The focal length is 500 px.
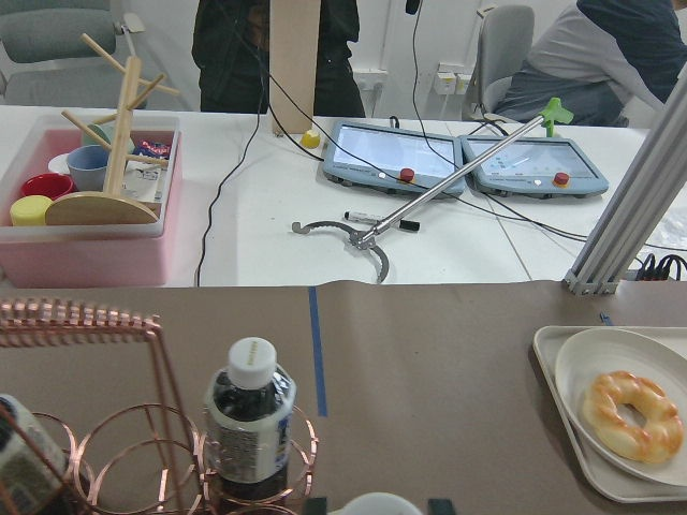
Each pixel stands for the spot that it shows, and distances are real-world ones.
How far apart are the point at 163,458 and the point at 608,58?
1537 mm

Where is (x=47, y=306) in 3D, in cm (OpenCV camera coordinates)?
(-11.8, 1.8, 19.8)

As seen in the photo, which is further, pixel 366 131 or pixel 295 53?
pixel 366 131

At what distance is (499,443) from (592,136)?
1069 mm

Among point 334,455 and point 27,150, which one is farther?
point 27,150

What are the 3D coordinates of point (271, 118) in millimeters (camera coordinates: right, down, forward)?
(-169, -329, 1158)

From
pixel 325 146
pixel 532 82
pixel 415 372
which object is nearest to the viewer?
pixel 415 372

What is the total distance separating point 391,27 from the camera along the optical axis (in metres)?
2.308

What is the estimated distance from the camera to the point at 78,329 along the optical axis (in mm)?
197

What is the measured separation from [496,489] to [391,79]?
2.286 meters

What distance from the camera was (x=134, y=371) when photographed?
0.548 meters

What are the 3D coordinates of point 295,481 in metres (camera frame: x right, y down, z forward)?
(-0.046, 0.211, 0.476)

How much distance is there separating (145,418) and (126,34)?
1.962 metres

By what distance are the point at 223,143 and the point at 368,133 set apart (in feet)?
1.076

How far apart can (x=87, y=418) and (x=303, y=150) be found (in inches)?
29.86

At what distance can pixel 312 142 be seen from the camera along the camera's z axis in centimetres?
112.8

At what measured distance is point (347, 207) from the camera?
97.8 centimetres

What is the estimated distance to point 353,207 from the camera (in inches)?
38.59

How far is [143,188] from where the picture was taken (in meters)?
0.783

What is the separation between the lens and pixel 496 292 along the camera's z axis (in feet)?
2.285

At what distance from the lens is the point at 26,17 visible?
1.893 meters

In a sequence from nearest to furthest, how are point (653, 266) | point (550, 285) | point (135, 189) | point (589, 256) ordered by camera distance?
point (589, 256), point (550, 285), point (135, 189), point (653, 266)

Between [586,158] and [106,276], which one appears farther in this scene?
[586,158]
